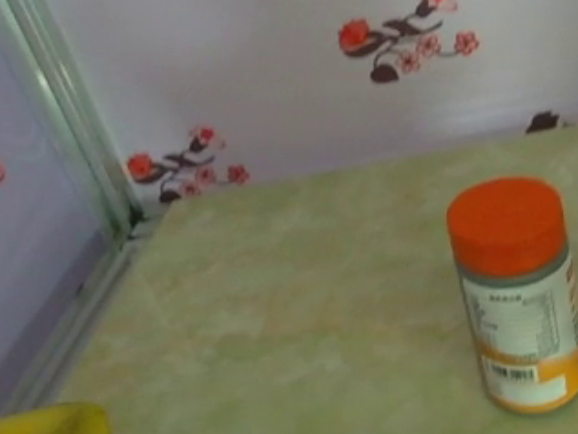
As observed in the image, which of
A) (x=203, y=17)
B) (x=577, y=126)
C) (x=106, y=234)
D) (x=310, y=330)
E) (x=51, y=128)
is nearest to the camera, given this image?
(x=310, y=330)

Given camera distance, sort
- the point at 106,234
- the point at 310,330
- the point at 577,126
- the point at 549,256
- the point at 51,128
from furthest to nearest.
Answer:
the point at 106,234, the point at 51,128, the point at 577,126, the point at 310,330, the point at 549,256

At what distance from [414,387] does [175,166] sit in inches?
15.13

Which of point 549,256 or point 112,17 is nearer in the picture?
point 549,256

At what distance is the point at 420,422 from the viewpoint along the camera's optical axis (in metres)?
0.365

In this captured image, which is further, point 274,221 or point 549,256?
point 274,221

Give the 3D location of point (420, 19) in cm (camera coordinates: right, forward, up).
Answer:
(10.8, 57.4, 16.3)

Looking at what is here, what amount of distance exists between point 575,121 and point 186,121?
348mm

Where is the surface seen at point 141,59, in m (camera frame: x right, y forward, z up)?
(-0.127, 0.644, 0.139)

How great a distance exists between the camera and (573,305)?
31.6cm

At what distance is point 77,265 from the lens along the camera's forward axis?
676 mm

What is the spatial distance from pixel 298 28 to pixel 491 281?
1.184ft

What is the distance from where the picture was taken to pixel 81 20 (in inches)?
25.06

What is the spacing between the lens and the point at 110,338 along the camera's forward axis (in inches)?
20.43

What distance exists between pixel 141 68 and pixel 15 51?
3.94 inches

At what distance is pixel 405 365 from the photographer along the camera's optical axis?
40.2 cm

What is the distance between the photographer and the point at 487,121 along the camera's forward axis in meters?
0.608

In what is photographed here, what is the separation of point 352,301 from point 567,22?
0.293 metres

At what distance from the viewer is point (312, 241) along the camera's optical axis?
1.781ft

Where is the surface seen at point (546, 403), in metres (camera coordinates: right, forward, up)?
(0.122, 0.333, -0.089)

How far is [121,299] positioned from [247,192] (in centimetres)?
14.8

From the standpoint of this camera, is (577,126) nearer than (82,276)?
Yes

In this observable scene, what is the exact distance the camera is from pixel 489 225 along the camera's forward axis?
0.302 metres
